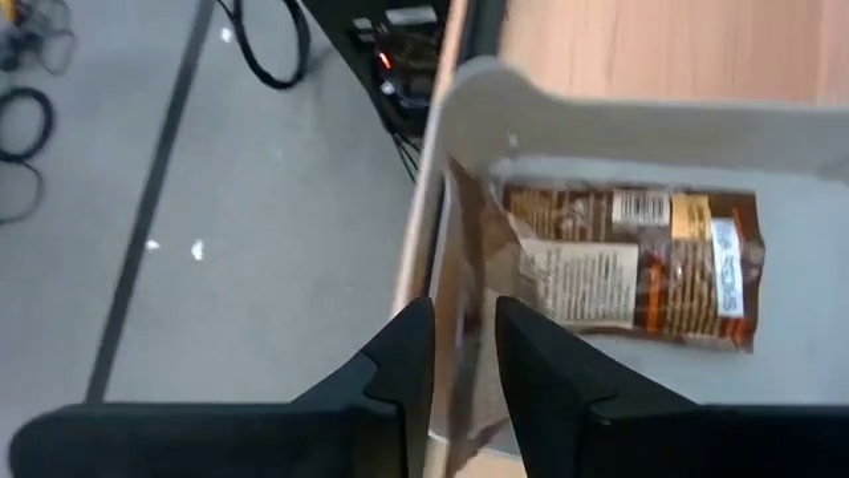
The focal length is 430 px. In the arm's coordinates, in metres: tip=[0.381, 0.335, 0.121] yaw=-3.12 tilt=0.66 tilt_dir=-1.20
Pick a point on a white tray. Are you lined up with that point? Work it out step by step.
White tray: at (767, 148)
Spot straight below the gripper: (506, 337)
Gap right in the image ≈ 0.119 m
Gap up in the image ≈ 0.078 m
Image right, in the arm's axes = (cos(yaw), sin(yaw)) = (cos(-3.12), sin(-3.12)) = (-1.000, -0.022)
Image up, in the arm's axes = (-sin(yaw), cos(yaw)) = (0.022, -1.000)
Move = gap right × image right + gap up × image up = 0.119 × (-1.000, -0.022) + 0.078 × (0.022, -1.000) = (-0.117, -0.081) m
New position = tip + move = (0.381, 0.335) + (-0.117, -0.081) = (0.264, 0.254) m
Distance to move = √((-0.117)² + (-0.081)²) = 0.142 m
Lined up (within 0.02 m)? 0.142 ≥ 0.02, so no
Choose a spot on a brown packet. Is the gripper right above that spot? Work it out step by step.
Brown packet: at (605, 251)
Spot straight below the gripper: (506, 337)
Gap right in the image ≈ 0.049 m
Gap up in the image ≈ 0.038 m
Image right, in the arm's axes = (cos(yaw), sin(yaw)) = (cos(-3.12), sin(-3.12)) = (-1.000, -0.022)
Image up, in the arm's axes = (-sin(yaw), cos(yaw)) = (0.022, -1.000)
Move = gap right × image right + gap up × image up = 0.049 × (-1.000, -0.022) + 0.038 × (0.022, -1.000) = (-0.048, -0.039) m
New position = tip + move = (0.381, 0.335) + (-0.048, -0.039) = (0.333, 0.296) m
Distance to move = √((-0.048)² + (-0.039)²) = 0.062 m
Lined up (within 0.02 m)? 0.062 ≥ 0.02, so no
